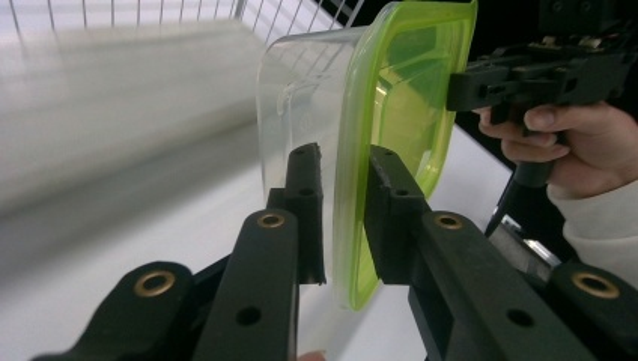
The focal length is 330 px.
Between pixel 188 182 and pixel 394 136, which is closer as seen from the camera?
pixel 394 136

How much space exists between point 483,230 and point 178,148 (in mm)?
364

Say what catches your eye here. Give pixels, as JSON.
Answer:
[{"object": "clear tub", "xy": [301, 97]}]

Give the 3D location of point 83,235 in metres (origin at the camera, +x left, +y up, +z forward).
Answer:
(0.155, -0.036, 0.213)

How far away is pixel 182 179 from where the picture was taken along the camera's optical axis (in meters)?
0.27

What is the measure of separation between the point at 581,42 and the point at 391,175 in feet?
0.75

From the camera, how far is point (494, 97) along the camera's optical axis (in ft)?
0.67

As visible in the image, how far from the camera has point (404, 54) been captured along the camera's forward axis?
17.2 cm

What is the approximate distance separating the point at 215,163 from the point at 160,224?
7.7 centimetres

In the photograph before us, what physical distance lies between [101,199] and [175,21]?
24.2 cm

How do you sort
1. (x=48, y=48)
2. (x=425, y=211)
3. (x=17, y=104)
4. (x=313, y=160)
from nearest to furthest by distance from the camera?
(x=425, y=211), (x=313, y=160), (x=17, y=104), (x=48, y=48)

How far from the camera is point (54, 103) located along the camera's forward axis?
24.6 centimetres

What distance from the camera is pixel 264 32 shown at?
456 mm

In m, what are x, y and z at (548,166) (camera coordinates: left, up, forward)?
(-0.183, 0.012, 0.259)

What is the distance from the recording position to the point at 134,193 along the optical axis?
9.65 inches

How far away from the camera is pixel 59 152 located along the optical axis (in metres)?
0.23

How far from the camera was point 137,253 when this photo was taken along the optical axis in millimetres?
221

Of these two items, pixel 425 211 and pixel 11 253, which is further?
pixel 11 253
